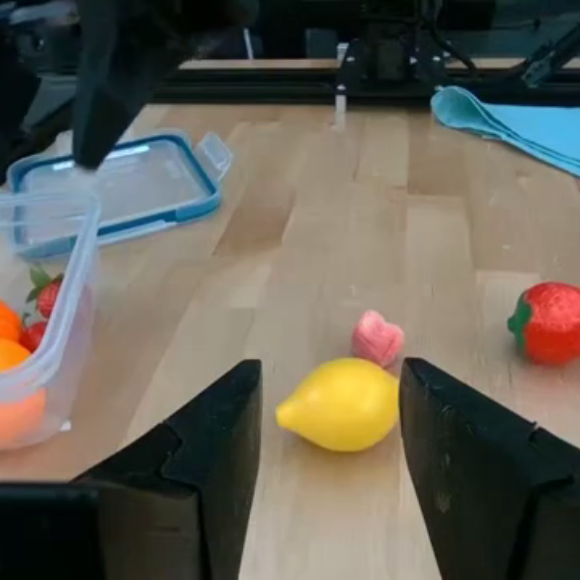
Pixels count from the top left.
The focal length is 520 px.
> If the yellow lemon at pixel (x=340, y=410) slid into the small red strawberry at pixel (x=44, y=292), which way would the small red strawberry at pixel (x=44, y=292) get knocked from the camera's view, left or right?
left
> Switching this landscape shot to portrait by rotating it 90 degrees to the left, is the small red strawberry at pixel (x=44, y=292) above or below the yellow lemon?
below
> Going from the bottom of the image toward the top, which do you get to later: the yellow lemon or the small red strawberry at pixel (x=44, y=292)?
the small red strawberry
